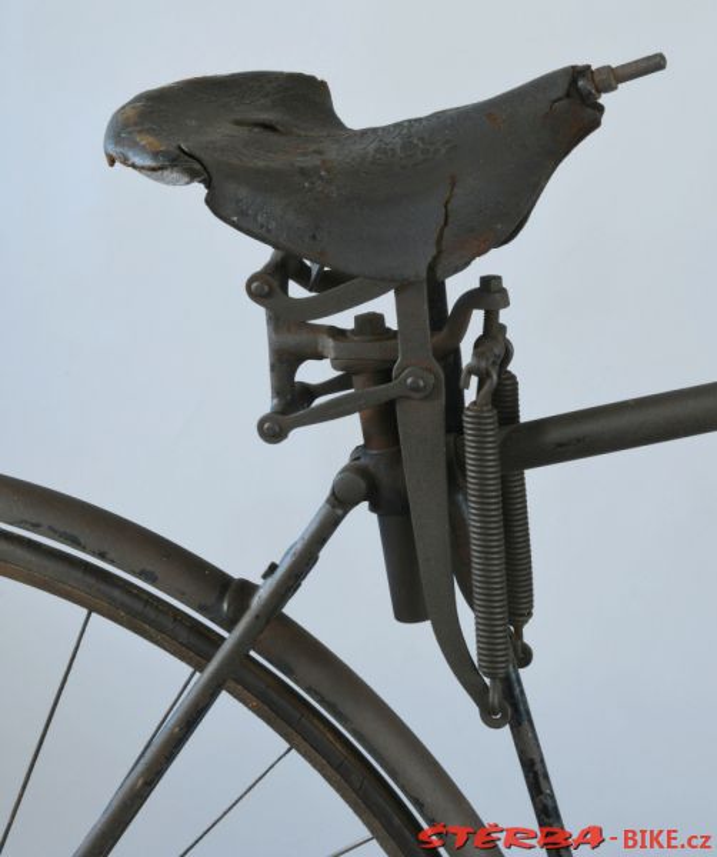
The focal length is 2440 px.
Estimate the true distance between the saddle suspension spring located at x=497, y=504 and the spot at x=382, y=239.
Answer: About 0.17 meters
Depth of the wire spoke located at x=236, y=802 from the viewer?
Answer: About 1.57 meters
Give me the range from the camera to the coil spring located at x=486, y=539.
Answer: About 1.36 meters
